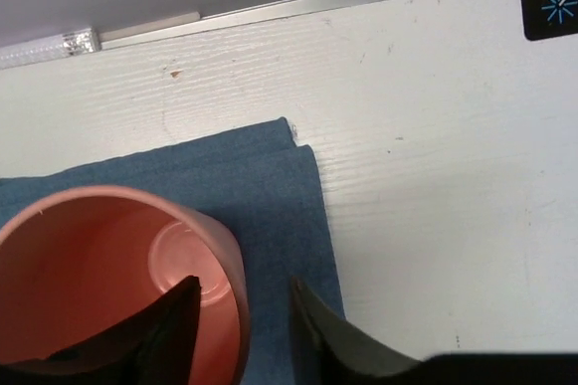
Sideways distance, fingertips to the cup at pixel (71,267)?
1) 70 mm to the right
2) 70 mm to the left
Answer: 2)
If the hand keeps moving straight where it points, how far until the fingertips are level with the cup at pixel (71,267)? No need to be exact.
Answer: 9 mm
